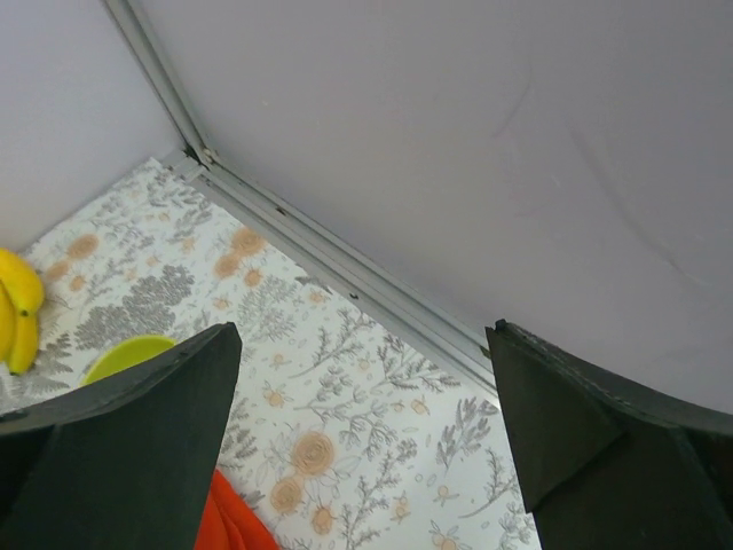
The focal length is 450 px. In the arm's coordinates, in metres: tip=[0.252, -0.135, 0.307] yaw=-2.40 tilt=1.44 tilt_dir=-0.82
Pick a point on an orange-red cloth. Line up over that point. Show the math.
Orange-red cloth: pixel (230, 526)
Going straight down, the gripper lands at: (403, 471)
Gap right in the picture ≈ -0.134 m
Gap up in the picture ≈ -0.044 m
Picture right, in the arm's axes = (cos(yaw), sin(yaw)) = (cos(-2.40), sin(-2.40)) = (-0.737, -0.675)
Picture up, in the arm's axes = (-sin(yaw), cos(yaw)) = (0.675, -0.737)
Move = gap right × picture right + gap up × picture up = -0.134 × (-0.737, -0.675) + (-0.044) × (0.675, -0.737) = (0.069, 0.123) m
New position = tip + move = (0.252, -0.135) + (0.069, 0.123) = (0.321, -0.012) m
Length of the move = √(0.069² + 0.123²) = 0.141 m
Already lined up (within 0.02 m)? 0.141 ≥ 0.02, so no
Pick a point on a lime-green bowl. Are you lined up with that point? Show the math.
Lime-green bowl: pixel (135, 350)
Going straight down, the gripper lands at: (403, 471)
Gap right in the picture ≈ -0.246 m
Gap up in the picture ≈ 0.103 m
Picture right, in the arm's axes = (cos(yaw), sin(yaw)) = (cos(-2.40), sin(-2.40)) = (-0.737, -0.675)
Picture up, in the arm's axes = (-sin(yaw), cos(yaw)) = (0.675, -0.737)
Move = gap right × picture right + gap up × picture up = -0.246 × (-0.737, -0.675) + 0.103 × (0.675, -0.737) = (0.251, 0.090) m
New position = tip + move = (0.252, -0.135) + (0.251, 0.090) = (0.503, -0.045) m
Length of the move = √(0.251² + 0.090²) = 0.267 m
Lined up (within 0.02 m)? 0.267 ≥ 0.02, so no
